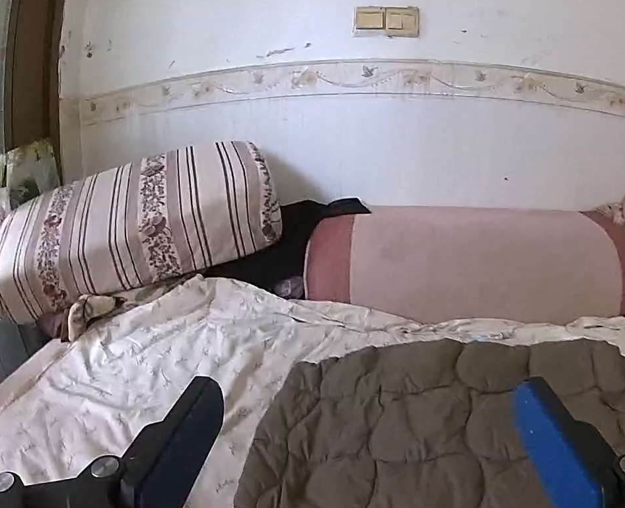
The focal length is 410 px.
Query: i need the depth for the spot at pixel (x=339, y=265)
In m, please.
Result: 0.861 metres
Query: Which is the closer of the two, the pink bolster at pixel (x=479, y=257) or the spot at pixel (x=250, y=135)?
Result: the pink bolster at pixel (x=479, y=257)
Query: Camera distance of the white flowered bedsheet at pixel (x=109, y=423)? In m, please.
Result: 0.520 metres
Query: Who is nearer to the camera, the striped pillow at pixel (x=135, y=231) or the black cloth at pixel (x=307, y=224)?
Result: the striped pillow
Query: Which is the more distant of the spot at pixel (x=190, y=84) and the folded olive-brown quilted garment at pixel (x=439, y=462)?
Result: the spot at pixel (x=190, y=84)
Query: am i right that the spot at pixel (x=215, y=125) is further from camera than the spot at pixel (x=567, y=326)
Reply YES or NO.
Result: YES
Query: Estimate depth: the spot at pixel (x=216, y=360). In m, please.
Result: 0.698 metres
